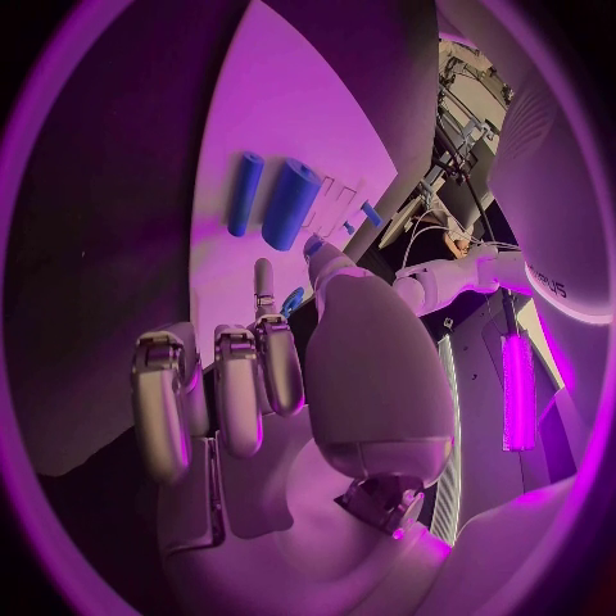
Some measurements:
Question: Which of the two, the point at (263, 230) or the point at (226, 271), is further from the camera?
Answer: the point at (226, 271)

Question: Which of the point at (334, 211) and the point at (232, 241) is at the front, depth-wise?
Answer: the point at (232, 241)

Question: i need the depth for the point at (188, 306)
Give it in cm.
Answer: 15.3 cm

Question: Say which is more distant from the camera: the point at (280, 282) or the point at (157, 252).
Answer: the point at (280, 282)

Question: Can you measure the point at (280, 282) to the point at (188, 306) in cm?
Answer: 16.3 cm

